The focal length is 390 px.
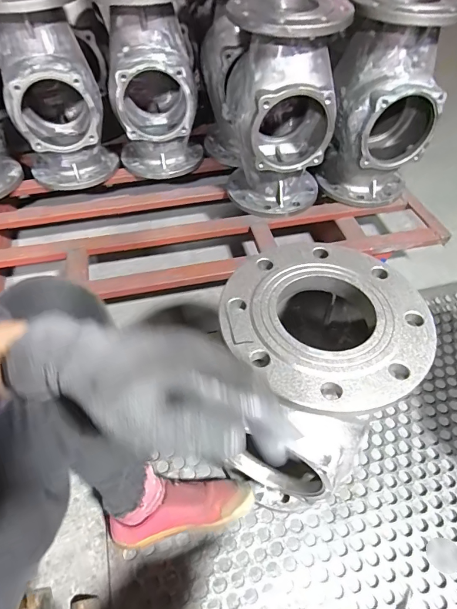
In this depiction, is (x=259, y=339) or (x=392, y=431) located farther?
(x=392, y=431)

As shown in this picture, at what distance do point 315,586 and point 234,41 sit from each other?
101.9 cm

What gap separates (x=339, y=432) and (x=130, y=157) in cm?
97.1

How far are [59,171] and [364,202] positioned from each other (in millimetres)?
756

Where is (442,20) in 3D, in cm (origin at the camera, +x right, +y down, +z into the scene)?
(35.3, -46.8, 66.8)

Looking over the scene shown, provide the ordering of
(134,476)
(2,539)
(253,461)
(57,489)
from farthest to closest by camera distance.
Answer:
(253,461)
(134,476)
(57,489)
(2,539)

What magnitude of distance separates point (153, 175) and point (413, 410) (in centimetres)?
82.5

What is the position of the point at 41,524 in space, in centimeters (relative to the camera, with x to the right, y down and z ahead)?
(-16.9, 19.9, 34.7)

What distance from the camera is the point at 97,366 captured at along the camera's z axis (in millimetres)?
235

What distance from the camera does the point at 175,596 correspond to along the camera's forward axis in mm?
537

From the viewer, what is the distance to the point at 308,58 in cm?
70.0

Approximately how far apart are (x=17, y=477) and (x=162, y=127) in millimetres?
932

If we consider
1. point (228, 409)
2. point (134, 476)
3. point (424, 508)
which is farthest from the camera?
point (424, 508)

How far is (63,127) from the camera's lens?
1013 millimetres

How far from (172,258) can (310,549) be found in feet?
2.39

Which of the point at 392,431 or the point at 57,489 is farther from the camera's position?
the point at 392,431

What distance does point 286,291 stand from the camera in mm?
442

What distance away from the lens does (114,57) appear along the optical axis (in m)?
0.88

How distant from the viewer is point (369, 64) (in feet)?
2.50

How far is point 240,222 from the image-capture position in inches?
36.32

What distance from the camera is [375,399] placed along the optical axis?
1.111 feet

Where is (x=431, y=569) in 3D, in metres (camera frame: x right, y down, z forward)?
(0.297, 0.388, 0.553)

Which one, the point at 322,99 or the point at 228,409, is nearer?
the point at 228,409
